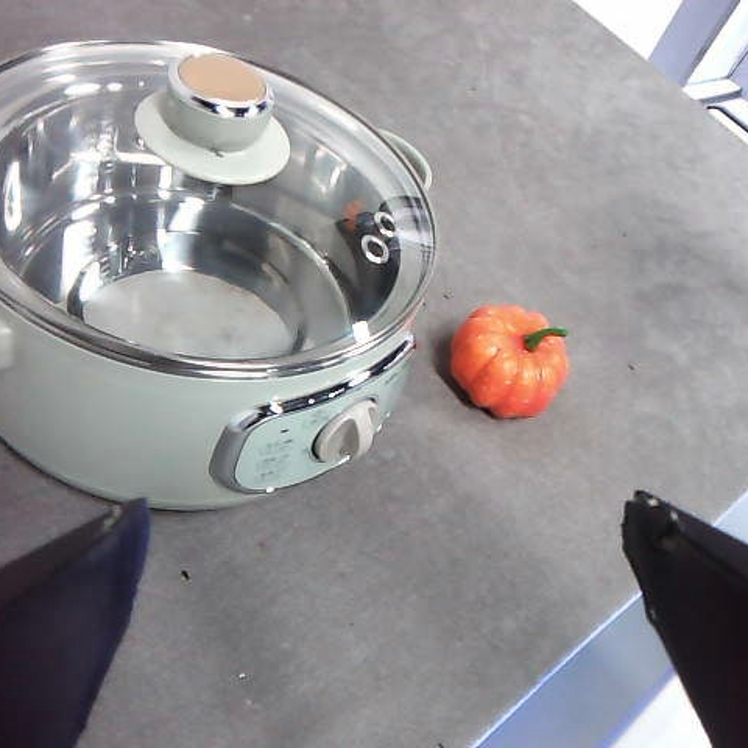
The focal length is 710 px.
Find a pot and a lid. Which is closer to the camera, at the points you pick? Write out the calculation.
Pot: pixel (112, 423), depth ≈ 30.9 cm
Lid: pixel (184, 201), depth ≈ 45.4 cm
Comparison: 30.9 < 45.4
Closer to the camera: pot
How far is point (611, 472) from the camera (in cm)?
50.8
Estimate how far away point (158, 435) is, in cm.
31.3
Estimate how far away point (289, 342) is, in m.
0.48
